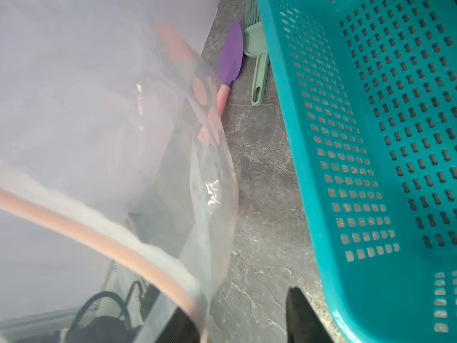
Query: If this image were projected onto a see-through screen, is the teal basket at 427,84 on the right or left for viewers on the projector's side?
Result: right
Query: Poking the teal basket at 427,84 so it moves toward the image's vertical centre line: right or left side?
Result: right
